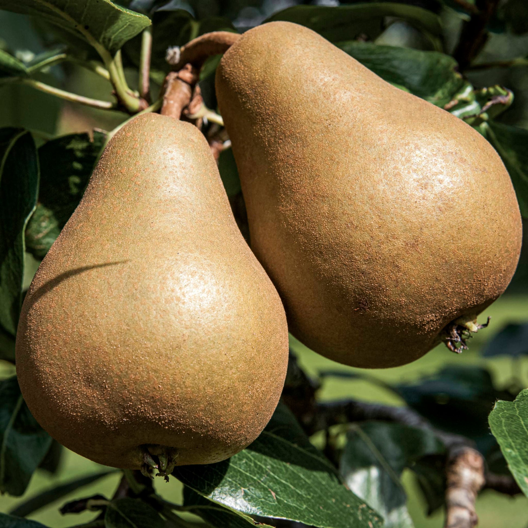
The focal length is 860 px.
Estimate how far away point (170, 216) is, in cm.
21.8
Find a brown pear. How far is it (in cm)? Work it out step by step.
Pixel: (153, 312)
Opposite edges: (148, 468), (153, 114)
Apparent size = √((153 - 148)² + (468 - 114)²) = 354 px
Actual size ≈ 8.7 cm
Distance from the camera = focal length · actual size / apparent size = 860 · 8.7 / 354 = 21.1 cm
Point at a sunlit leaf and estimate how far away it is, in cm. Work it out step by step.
Pixel: (281, 480)
Opposite edges: (177, 466), (379, 518)
Apparent size = √((379 - 177)² + (518 - 466)²) = 209 px
Actual size ≈ 6.0 cm
Distance from the camera = focal length · actual size / apparent size = 860 · 6.0 / 209 = 24.7 cm
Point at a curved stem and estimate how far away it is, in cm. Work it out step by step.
Pixel: (66, 94)
Opposite edges: (12, 79), (114, 107)
Apparent size = √((114 - 12)² + (107 - 79)²) = 106 px
Actual size ≈ 3.4 cm
Distance from the camera = focal length · actual size / apparent size = 860 · 3.4 / 106 = 27.6 cm
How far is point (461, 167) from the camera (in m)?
0.224
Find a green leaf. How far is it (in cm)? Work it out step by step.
Pixel: (359, 19)
Opposite edges: (269, 18), (439, 22)
Apparent size = √((439 - 269)² + (22 - 18)²) = 170 px
Actual size ≈ 5.9 cm
Distance from the camera = focal length · actual size / apparent size = 860 · 5.9 / 170 = 29.8 cm
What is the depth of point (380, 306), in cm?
22.2
